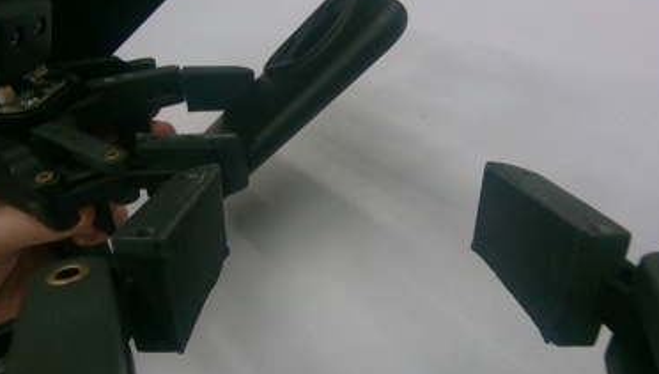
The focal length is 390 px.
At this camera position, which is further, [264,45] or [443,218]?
[264,45]

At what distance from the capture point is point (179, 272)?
0.245 feet

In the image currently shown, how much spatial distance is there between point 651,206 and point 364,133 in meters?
0.15

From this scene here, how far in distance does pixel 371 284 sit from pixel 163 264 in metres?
0.14

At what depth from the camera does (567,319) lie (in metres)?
0.08

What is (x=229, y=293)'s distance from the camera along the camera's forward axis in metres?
0.23

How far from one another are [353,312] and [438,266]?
0.05 metres

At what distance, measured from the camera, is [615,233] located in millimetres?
69

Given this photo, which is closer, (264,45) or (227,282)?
(227,282)

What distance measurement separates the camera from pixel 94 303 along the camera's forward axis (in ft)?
0.20

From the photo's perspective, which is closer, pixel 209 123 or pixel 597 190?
pixel 597 190

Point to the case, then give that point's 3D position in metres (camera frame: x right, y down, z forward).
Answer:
(321, 64), at (-0.003, -0.049, 0.155)

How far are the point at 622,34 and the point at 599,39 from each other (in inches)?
0.41

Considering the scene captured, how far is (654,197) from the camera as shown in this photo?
16.9 centimetres

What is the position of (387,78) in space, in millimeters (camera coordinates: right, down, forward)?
(40, -74, 268)

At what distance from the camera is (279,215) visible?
24.6 centimetres

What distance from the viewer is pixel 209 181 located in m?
0.09

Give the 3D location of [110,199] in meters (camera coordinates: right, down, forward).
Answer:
(-0.080, 0.005, 0.139)
